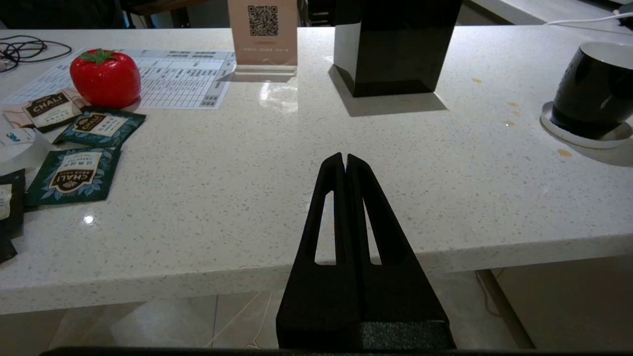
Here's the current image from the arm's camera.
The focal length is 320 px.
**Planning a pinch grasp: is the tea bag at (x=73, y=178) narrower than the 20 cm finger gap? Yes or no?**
yes

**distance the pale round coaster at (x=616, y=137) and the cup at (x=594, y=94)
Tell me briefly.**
Around 7.9 cm, point to point.

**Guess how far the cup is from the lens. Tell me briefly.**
About 37.3 cm from the camera.

